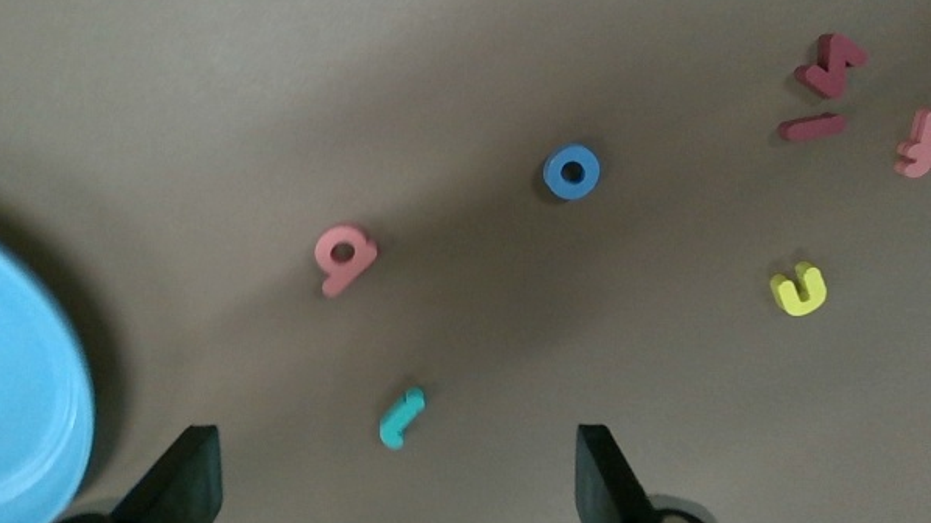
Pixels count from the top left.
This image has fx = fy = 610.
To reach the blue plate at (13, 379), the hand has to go left.
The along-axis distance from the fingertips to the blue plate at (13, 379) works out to 11.4 cm.
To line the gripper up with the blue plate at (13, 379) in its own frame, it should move 18.9 cm to the left and 2.7 cm down.
